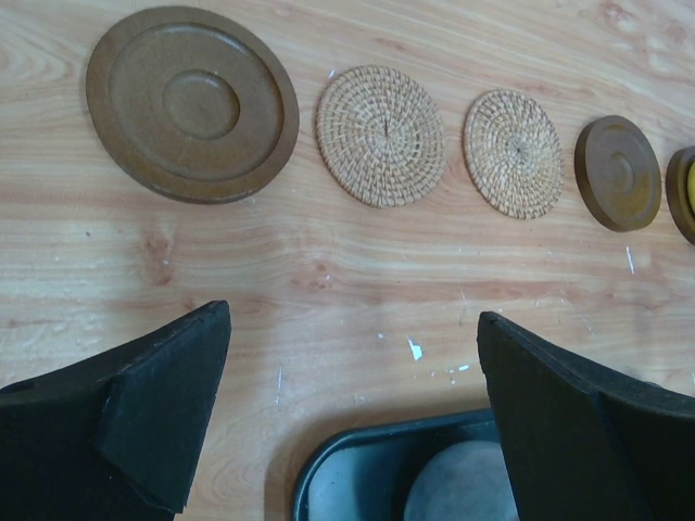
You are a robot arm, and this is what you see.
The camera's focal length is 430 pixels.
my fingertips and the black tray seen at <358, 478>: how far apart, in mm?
148 millimeters
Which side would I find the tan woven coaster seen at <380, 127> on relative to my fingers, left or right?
right
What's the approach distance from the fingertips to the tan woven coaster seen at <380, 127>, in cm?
17.1 centimeters
